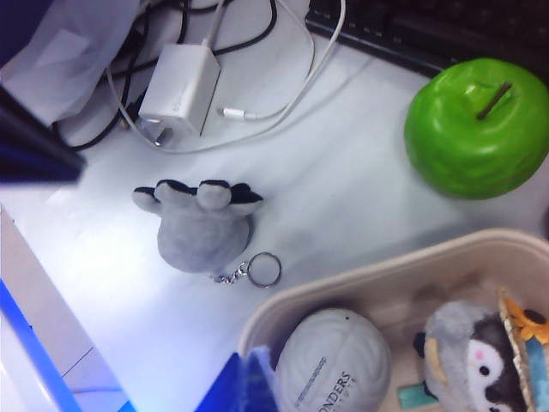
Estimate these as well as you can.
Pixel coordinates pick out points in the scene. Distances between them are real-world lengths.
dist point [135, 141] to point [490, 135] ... 27.8 cm
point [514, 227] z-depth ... 25.0 cm
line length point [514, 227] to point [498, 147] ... 7.3 cm
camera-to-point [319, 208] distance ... 28.5 cm
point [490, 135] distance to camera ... 20.6 cm
